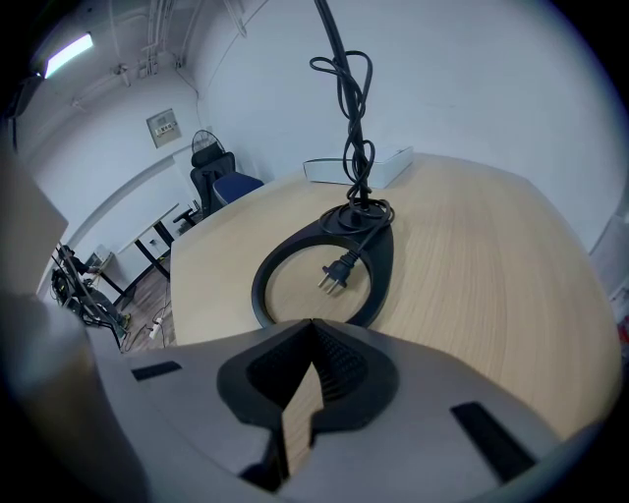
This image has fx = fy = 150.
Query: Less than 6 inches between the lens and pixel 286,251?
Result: No
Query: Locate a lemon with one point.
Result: I don't see the lemon anywhere in the frame.
